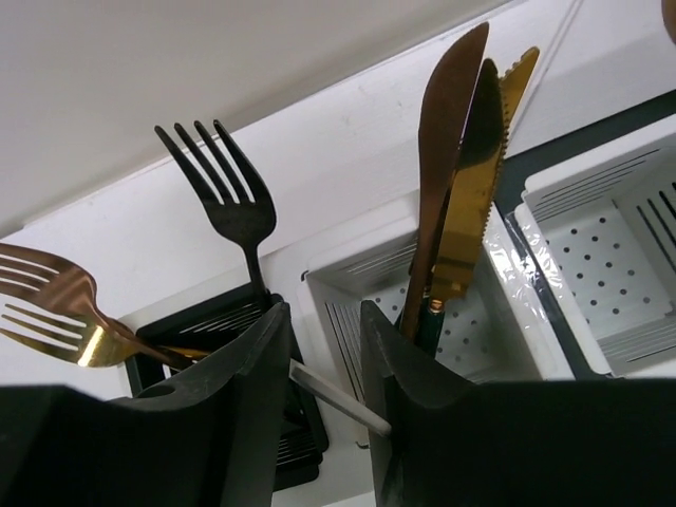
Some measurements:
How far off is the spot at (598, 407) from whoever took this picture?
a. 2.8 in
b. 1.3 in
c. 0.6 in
b. 1.3 in
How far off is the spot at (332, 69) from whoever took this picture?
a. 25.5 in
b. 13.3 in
b. 13.3 in
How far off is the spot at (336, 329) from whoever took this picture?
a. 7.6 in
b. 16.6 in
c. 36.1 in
a. 7.6 in
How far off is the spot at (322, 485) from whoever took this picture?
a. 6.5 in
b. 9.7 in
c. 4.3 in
a. 6.5 in
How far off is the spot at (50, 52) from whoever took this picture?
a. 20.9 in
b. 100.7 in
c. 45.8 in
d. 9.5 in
d. 9.5 in
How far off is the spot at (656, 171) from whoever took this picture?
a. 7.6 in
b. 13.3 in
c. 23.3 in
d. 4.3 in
a. 7.6 in
